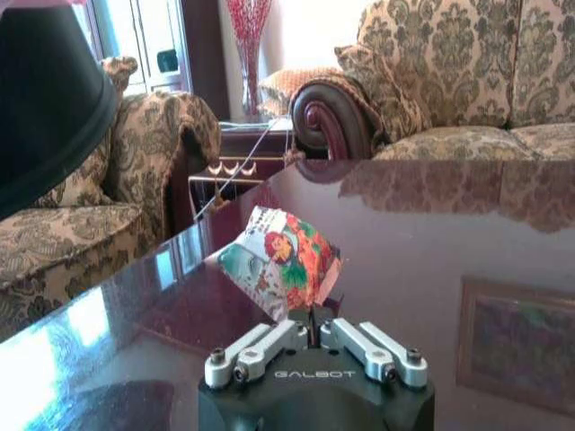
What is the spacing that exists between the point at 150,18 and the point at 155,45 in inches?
5.56

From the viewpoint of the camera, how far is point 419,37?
4.805 ft

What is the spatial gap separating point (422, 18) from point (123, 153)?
1438 millimetres

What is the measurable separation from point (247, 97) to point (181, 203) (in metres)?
1.376

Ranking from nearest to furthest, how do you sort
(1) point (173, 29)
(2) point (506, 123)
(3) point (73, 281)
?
(3) point (73, 281) < (2) point (506, 123) < (1) point (173, 29)

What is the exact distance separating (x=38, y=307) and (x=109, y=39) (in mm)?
2443

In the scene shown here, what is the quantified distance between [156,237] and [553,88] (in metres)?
1.633

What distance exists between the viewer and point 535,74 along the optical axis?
4.195 ft

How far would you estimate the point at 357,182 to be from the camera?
21.58 inches

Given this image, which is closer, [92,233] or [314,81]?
[92,233]

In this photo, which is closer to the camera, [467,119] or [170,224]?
[170,224]

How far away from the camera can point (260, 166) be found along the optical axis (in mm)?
1490

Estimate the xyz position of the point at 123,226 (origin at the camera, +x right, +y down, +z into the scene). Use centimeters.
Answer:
(-40.0, 1.2, 69.7)

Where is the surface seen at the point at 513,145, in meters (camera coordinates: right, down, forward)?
(0.757, -0.191, 0.983)

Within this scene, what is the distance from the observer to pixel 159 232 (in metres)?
0.813

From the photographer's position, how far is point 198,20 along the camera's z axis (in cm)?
210.4

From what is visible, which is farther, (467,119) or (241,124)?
(241,124)

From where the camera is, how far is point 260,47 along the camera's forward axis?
7.267ft

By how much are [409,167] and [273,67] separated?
181.3 centimetres

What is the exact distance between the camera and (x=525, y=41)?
1296 mm

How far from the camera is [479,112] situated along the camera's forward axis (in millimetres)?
1369

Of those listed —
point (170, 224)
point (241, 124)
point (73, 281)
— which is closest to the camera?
point (73, 281)

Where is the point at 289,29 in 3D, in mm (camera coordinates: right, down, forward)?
(-5, -1023, 2081)
